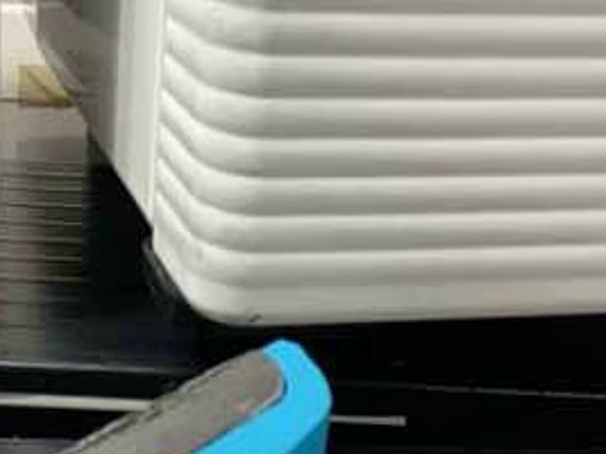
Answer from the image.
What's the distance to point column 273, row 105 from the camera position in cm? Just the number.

22.6

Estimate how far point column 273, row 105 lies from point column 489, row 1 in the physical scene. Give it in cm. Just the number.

5.1

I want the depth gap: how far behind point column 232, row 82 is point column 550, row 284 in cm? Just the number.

4.5

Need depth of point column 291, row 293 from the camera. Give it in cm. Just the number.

24.9

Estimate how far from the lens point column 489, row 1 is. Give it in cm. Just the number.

23.0

